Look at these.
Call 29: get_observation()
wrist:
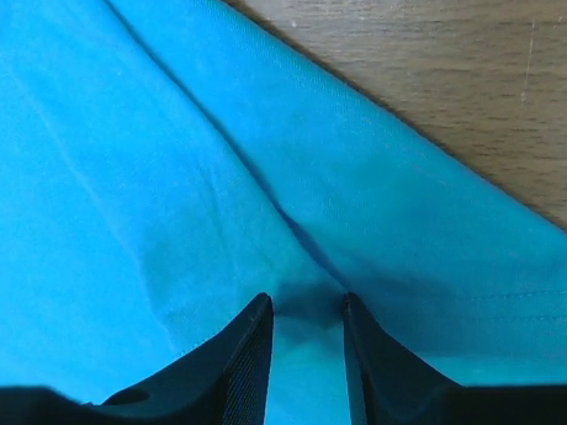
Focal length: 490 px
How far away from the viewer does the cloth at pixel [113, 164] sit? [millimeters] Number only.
161
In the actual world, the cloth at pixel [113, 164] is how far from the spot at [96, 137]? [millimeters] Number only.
10
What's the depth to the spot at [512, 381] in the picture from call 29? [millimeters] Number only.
134
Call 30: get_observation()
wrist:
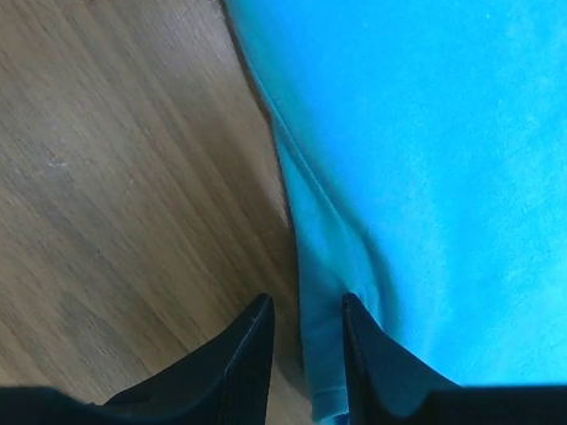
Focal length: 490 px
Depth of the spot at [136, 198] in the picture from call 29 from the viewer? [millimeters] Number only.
162
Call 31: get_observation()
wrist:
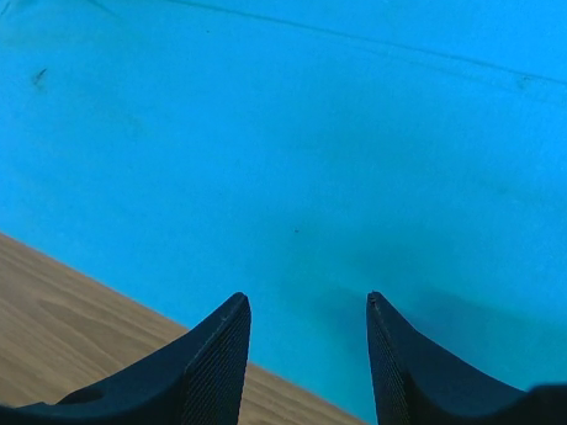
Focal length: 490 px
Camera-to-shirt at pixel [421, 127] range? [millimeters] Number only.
169
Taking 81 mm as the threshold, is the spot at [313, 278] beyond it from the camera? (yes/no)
yes
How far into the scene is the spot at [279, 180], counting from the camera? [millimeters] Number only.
197
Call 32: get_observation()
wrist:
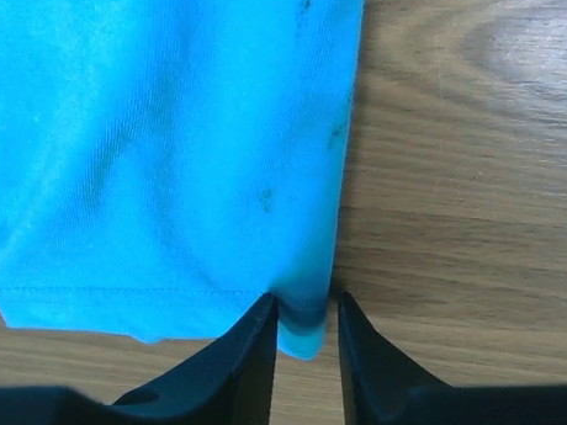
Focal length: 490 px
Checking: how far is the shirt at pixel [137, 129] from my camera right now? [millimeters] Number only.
123
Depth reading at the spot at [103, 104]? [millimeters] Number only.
121
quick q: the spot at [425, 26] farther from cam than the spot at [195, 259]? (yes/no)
no
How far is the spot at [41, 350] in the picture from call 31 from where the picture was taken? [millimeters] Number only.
280
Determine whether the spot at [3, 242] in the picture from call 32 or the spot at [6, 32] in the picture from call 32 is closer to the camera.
spot at [6, 32] in the picture from call 32
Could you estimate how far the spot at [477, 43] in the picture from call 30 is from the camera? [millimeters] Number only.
142
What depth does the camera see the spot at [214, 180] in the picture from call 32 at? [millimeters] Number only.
128
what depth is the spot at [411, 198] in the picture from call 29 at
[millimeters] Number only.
127
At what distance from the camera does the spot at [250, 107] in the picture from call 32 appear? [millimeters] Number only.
114
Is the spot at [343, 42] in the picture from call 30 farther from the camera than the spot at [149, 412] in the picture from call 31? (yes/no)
yes
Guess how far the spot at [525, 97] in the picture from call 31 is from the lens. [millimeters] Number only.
152
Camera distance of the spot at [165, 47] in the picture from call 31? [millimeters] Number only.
218
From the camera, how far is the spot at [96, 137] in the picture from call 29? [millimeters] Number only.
161
